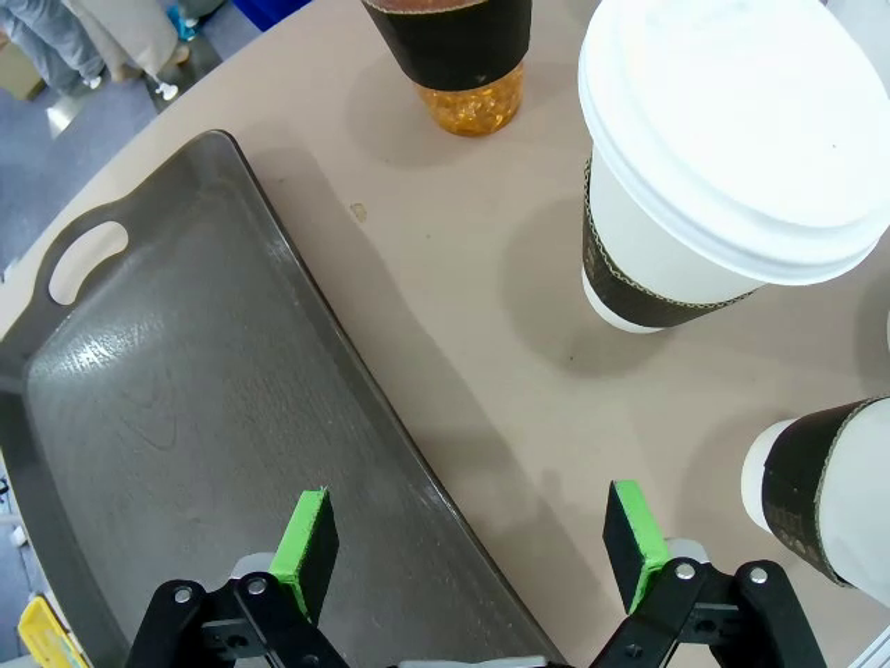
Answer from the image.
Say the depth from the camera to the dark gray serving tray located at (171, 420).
Depth: 273 mm.
